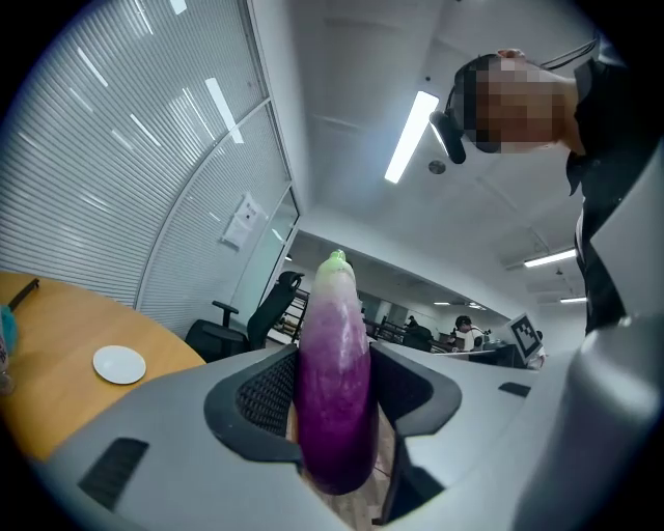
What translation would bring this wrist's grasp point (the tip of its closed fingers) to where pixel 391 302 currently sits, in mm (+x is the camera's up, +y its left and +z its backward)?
(-1011, -1781, -4429)

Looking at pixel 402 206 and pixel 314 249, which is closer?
pixel 402 206

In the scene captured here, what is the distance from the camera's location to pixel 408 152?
55.28 inches

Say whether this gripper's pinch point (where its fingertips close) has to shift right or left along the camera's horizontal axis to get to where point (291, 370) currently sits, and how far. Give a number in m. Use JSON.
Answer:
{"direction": "left", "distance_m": 0.033}

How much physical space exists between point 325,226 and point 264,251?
1.262 metres

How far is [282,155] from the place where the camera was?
4.789 feet

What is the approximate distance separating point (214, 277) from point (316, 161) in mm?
2245

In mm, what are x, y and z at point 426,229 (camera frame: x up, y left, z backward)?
(723, -1805, -2706)

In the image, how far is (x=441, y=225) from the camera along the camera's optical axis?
2445mm

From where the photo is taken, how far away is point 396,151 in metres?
1.450

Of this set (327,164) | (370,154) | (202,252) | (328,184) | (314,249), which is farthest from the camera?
(314,249)

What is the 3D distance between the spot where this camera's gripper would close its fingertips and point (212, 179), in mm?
1268

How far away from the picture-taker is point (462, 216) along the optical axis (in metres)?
2.069

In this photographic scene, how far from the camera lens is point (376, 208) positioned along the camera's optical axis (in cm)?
277.8

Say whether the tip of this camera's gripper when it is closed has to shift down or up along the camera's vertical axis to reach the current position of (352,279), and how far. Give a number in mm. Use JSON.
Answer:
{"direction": "up", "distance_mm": 45}

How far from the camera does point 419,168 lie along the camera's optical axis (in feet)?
5.748

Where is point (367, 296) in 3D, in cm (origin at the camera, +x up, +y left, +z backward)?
(-85.8, -104.5, -456.4)

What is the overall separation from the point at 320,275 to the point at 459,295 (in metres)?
3.811

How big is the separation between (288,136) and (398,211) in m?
2.079

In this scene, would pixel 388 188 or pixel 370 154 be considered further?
pixel 388 188

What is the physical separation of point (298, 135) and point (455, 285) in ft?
12.317

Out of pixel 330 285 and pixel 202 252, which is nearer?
pixel 330 285

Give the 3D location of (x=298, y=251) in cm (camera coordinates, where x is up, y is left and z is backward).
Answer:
(50.4, 109.0, -489.8)

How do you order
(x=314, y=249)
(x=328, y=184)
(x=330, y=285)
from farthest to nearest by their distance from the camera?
(x=314, y=249) → (x=328, y=184) → (x=330, y=285)

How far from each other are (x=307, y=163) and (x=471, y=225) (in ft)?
9.337

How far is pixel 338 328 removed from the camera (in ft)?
0.287

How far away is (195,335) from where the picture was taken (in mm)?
817
